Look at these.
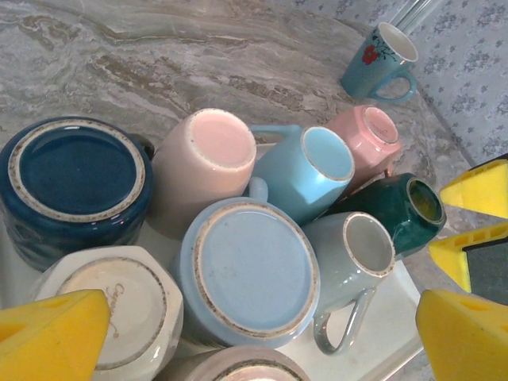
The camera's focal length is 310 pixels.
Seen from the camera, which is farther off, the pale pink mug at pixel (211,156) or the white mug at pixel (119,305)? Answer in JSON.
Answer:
{"answer": "pale pink mug"}
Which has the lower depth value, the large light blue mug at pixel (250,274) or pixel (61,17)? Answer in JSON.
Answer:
{"answer": "large light blue mug at pixel (250,274)"}
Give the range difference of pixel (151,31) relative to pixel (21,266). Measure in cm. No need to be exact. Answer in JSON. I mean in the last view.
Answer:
{"answer_cm": 18}
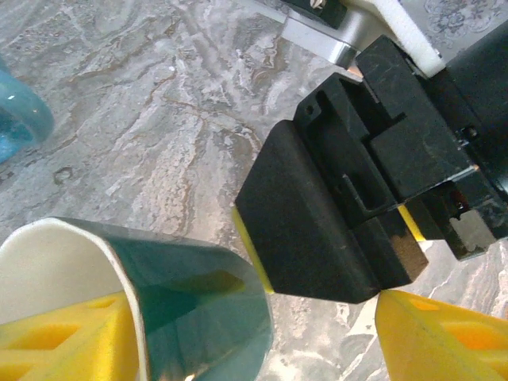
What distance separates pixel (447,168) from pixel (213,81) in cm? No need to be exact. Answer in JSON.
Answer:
{"answer_cm": 23}
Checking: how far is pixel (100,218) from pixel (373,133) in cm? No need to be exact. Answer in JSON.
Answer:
{"answer_cm": 19}
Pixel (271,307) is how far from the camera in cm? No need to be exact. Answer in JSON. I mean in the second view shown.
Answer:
{"answer_cm": 20}
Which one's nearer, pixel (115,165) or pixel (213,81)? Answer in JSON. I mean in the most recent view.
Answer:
{"answer": "pixel (115,165)"}
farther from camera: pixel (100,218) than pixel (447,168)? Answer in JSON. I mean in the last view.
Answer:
{"answer": true}
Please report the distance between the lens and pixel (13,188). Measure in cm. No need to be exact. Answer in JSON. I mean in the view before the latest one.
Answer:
{"answer_cm": 16}
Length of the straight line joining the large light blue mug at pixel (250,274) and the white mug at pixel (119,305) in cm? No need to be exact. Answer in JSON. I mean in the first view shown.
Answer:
{"answer_cm": 9}
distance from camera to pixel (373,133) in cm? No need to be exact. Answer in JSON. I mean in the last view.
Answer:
{"answer_cm": 9}
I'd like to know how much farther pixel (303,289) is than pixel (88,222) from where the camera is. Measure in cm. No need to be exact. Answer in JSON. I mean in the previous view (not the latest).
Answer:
{"answer_cm": 4}
